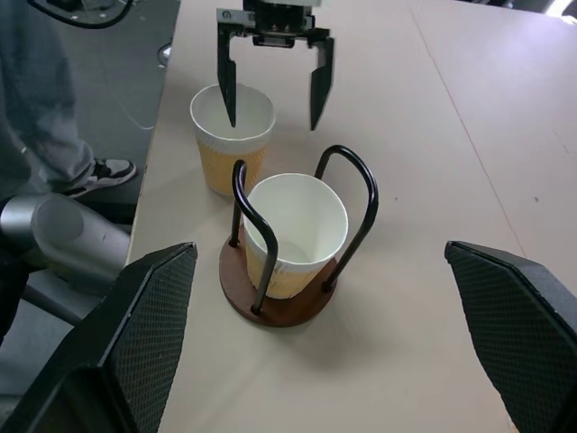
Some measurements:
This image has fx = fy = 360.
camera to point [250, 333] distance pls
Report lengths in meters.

roughly 0.288 m

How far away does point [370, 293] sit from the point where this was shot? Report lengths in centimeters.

roughly 32.4 cm

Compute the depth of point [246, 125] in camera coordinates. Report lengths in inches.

roughly 13.5 in

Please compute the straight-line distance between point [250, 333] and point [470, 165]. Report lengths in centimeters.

roughly 34.4 cm

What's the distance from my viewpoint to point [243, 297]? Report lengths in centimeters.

roughly 29.6 cm

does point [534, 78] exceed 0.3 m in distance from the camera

yep

